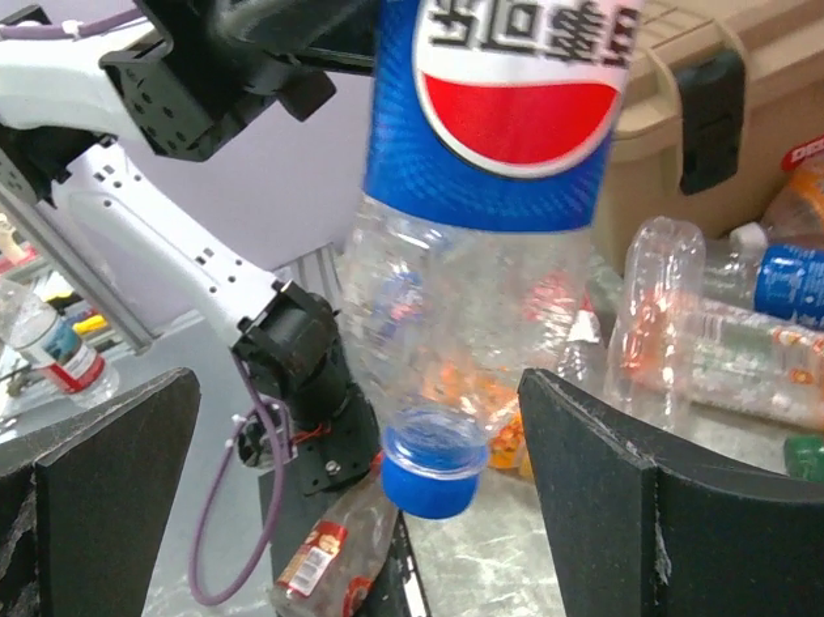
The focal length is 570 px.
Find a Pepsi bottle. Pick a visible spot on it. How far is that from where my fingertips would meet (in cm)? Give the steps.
Where the fingertips would meet: at (358, 382), depth ≈ 14.9 cm
Pepsi bottle: at (502, 71), depth ≈ 10.5 cm
Ahead = object depth - fingertip depth = 10.5 - 14.9 = -4.4 cm
Right of the fingertips ≈ 2.9 cm
Down from the fingertips ≈ -6.3 cm
Straight-line distance = √(ahead² + right² + down²) = √((-4.4)² + 2.9² + (-6.3)²) = 8.2 cm
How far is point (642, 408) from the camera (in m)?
0.46
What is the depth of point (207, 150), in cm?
30.0
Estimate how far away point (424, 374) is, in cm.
14.0
